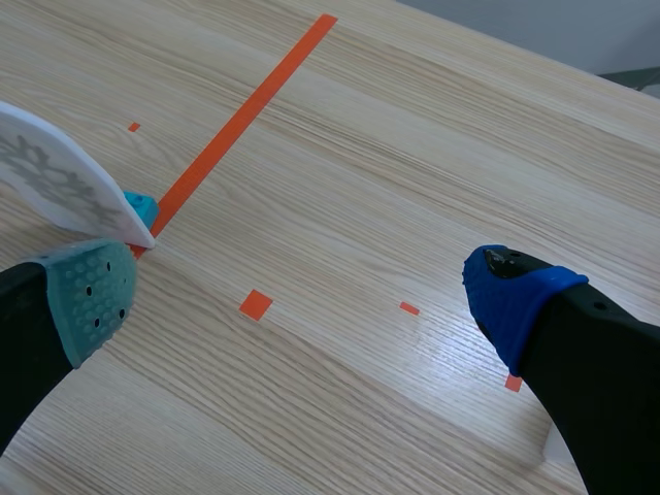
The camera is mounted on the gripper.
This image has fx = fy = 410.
Query: Depth to pixel (65, 338), please. In inches, please. Roughly is fine. Number only.
Result: 3
Query: What's the straight distance from pixel (322, 200) over to pixel (482, 163)? In inches, please. Roughly is fine. Number only.
Result: 6
Query: If you measured straight from pixel (558, 206) to pixel (411, 286) with a ruler, what would you get? In inches, please. Roughly is fine. Number only.
Result: 6
